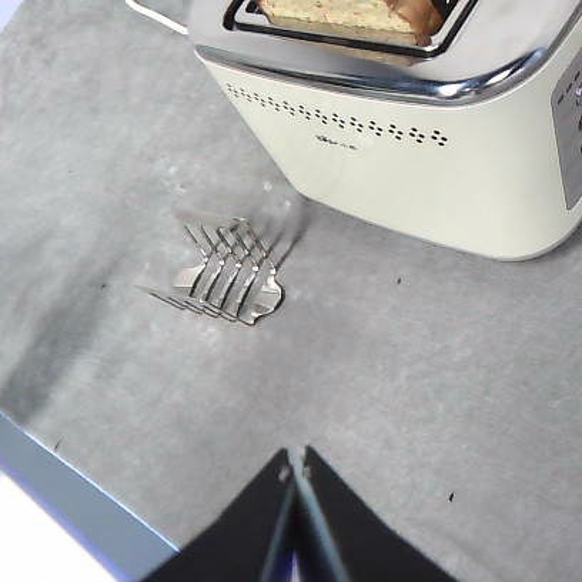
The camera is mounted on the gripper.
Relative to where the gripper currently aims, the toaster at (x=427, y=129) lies 7 cm right and 5 cm up.
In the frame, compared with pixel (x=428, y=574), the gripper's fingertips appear higher.
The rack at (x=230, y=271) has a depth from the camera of 55 cm.
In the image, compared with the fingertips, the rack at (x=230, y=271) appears higher.
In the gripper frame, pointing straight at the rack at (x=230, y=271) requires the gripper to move down.
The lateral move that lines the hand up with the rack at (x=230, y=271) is 6 cm left.
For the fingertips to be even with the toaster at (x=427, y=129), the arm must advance 24 cm.
